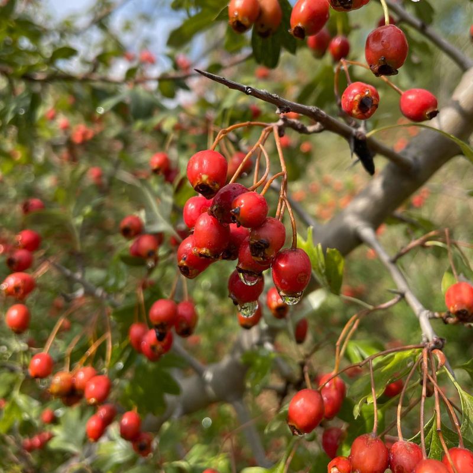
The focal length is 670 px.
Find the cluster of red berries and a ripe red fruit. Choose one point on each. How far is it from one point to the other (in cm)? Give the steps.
Cluster of red berries: pixel (237, 236), depth ≈ 15.4 cm
Ripe red fruit: pixel (291, 273), depth ≈ 14.4 cm
Offset in the image plane ≈ 1.4 cm
Depth offset = 15.4 - 14.4 = 1.0 cm
Total distance = √(offset in the image plane² + depth offset²) = √(1.4² + 1.0²) = 1.7 cm
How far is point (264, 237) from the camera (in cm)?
14.1
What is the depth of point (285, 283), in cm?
14.5
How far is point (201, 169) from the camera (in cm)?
14.6
